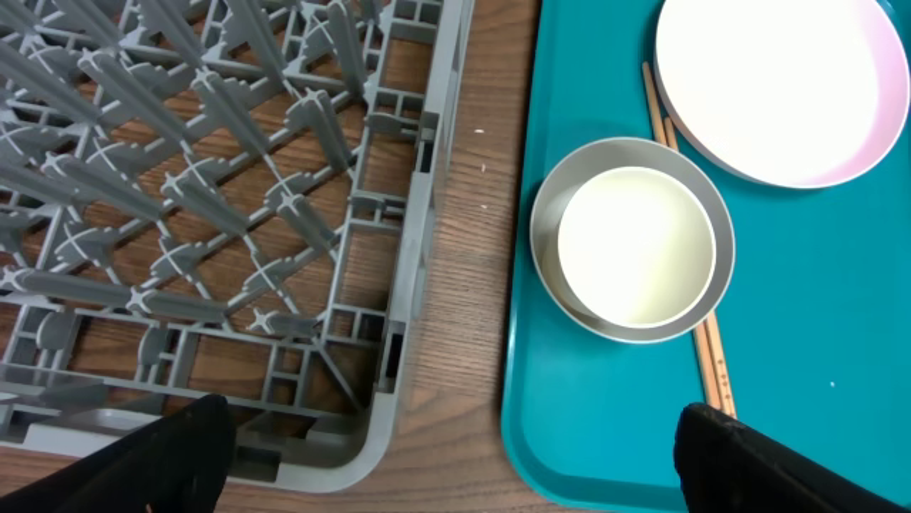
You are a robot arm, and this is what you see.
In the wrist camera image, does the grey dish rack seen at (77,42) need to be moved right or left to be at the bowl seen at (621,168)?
right
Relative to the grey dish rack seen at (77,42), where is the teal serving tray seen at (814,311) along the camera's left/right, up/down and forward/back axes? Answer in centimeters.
right 48.4cm / down 17.2cm / forward 2.6cm
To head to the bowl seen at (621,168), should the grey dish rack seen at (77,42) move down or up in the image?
down
